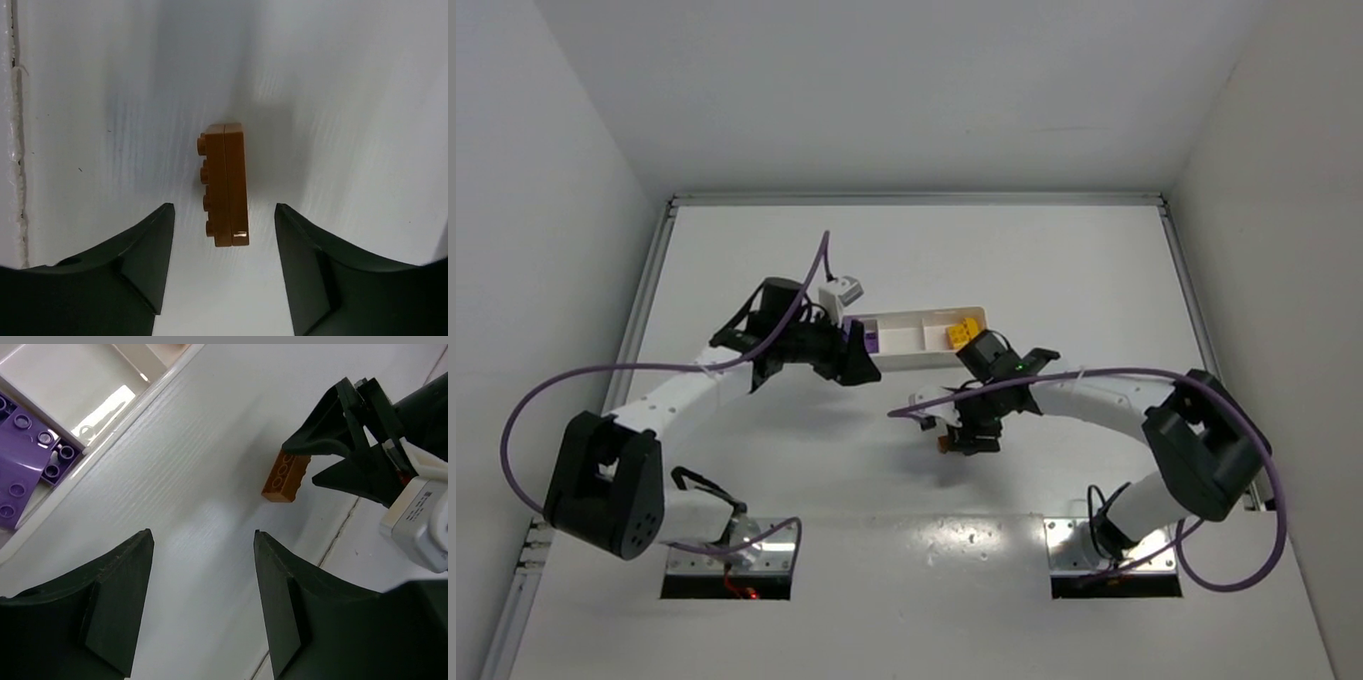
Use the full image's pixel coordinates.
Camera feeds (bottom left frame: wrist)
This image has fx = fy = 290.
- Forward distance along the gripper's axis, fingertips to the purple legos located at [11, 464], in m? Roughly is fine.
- 0.05 meters
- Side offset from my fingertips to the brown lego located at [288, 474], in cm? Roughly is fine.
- right by 8 centimeters
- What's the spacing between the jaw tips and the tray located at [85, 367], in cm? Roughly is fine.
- 17 centimeters
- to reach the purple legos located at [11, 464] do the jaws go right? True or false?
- false
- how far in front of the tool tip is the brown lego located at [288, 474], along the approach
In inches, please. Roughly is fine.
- 5 inches
